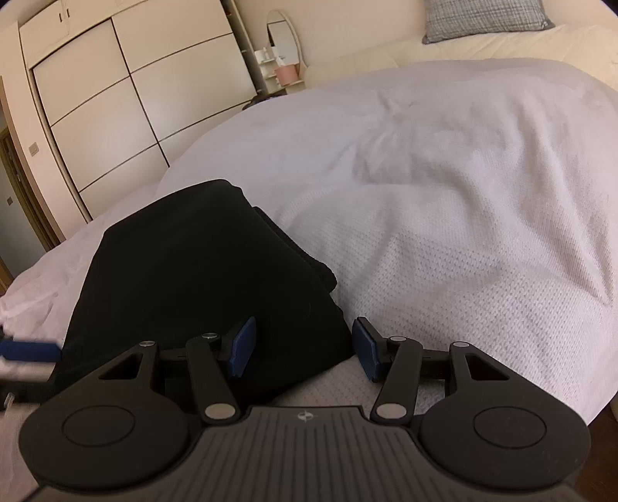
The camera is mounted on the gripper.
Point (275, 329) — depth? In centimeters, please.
It's 14.3 cm away.
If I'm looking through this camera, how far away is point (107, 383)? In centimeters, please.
It's about 5.8 cm away.
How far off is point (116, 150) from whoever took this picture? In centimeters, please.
Roughly 173.5 cm from the viewpoint.
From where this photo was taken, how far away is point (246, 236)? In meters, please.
The depth is 0.184 m.
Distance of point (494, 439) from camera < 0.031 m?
no
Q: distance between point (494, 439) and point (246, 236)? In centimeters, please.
Just about 17.2 cm.
